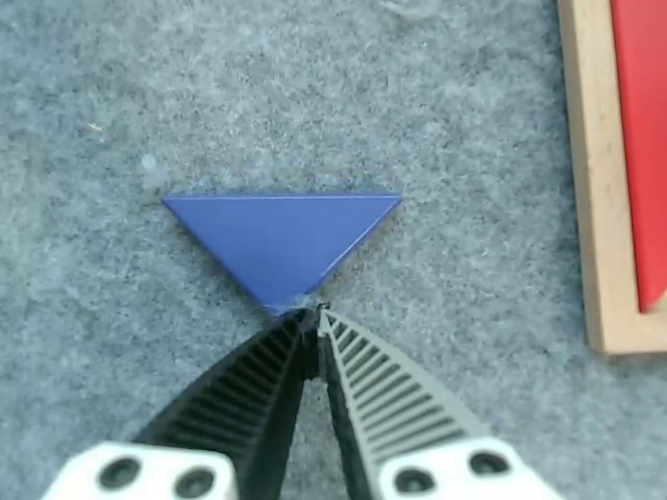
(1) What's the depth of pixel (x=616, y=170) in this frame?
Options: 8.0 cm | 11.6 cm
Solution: 11.6 cm
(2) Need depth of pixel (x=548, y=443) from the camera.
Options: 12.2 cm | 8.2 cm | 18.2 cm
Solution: 12.2 cm
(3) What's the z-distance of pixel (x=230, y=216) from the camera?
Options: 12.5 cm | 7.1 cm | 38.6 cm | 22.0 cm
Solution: 12.5 cm
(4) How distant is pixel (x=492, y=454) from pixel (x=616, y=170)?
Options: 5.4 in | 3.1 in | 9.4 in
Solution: 3.1 in
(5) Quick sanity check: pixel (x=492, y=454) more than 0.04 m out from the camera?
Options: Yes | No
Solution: Yes
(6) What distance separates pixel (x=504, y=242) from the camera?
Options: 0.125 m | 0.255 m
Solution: 0.125 m
